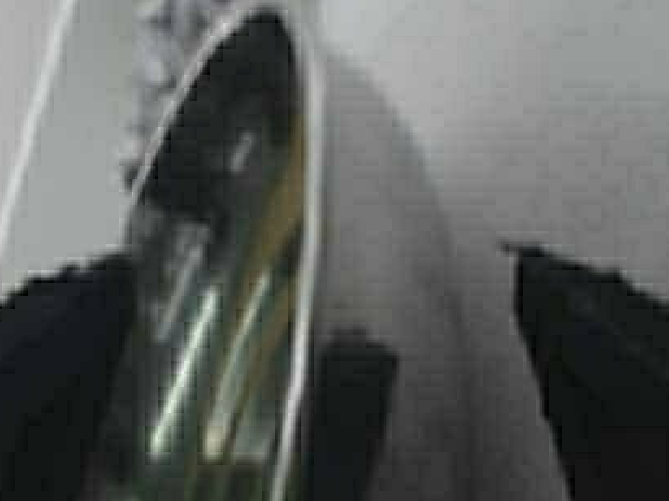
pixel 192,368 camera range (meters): 0.331
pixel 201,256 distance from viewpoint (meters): 0.329
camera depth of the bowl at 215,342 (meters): 0.326
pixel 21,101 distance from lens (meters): 0.710
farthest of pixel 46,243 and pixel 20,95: pixel 46,243
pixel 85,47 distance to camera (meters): 0.655
